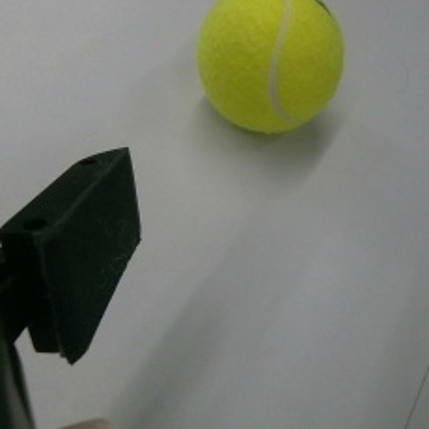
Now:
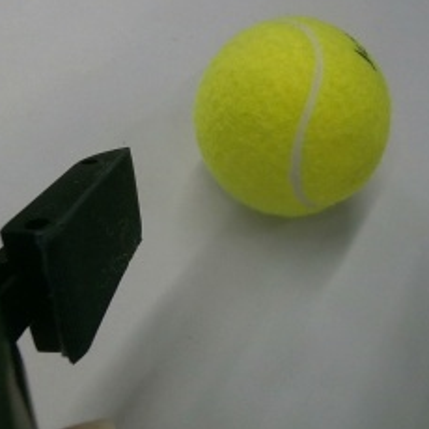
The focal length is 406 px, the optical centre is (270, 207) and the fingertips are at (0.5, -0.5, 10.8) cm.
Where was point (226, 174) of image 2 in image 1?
[222, 92]
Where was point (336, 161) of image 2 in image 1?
[303, 77]
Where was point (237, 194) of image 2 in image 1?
[231, 112]
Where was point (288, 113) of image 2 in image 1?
[267, 40]
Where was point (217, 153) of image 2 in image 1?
[215, 77]
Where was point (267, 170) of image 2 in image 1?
[253, 85]
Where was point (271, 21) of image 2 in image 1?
out of view
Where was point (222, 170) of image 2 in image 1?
[219, 89]
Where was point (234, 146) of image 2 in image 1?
[228, 68]
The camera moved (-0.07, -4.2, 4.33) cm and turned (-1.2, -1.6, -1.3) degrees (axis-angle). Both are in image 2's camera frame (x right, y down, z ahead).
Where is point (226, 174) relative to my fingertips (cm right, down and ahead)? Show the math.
Match in image 1: (222, 92)
Lens distortion: small
Without the rotation = (222, 92) rotated by (1.2, 1.6, 1.3) degrees = (236, 82)
Disparity in y = 82 − 174 = -92 px
Pixels from centre = 82 − 207 = -125 px
Depth = (focal length × move down − pixels from centre × move ahead) / disparity = (406 × (-4.2) − (-125) × 4.33) / (-92) = (-1705.2 − (-541.25)) / (-92) = -1163.95 / (-92) = 12.7 cm
Right of the camera = (x − centre x) × depth / focal length = (226 − 270) × 12.7 / 406 = -1.4 cm
Down from the camera = (y − centre y) × depth / focal length = (174 − 207) × 12.7 / 406 = -1.0 cm
From the fingertips = (right, down, depth) − fingertips = (-1.4, -1.0, 12.7) − (0.5, -0.5, 10.8) = (-1.9, -0.5, 1.9) cm
If I closed now, would that point be between the fingertips? no
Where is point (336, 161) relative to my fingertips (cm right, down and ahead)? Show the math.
Match in image 1: (303, 77)
Lens distortion: small
Without the rotation = (303, 77) rotated by (1.2, 1.6, 1.3) degrees = (318, 68)
Disparity in y = 68 − 161 = -93 px
Pixels from centre = 68 − 207 = -139 px
Depth = (focal length × move down − pixels from centre × move ahead) / disparity = (406 × (-4.2) − (-139) × 4.33) / (-93) = (-1705.2 − (-601.87)) / (-93) = -1103.33 / (-93) = 11.9 cm
Right of the camera = (x − centre x) × depth / focal length = (336 − 270) × 11.9 / 406 = 1.9 cm
Down from the camera = (y − centre y) × depth / focal length = (161 − 207) × 11.9 / 406 = -1.3 cm
From the fingertips = (right, down, depth) − fingertips = (1.9, -1.3, 11.9) − (0.5, -0.5, 10.8) = (1.4, -0.8, 1.1) cm
If I closed now, would that point be between the fingertips? maybe
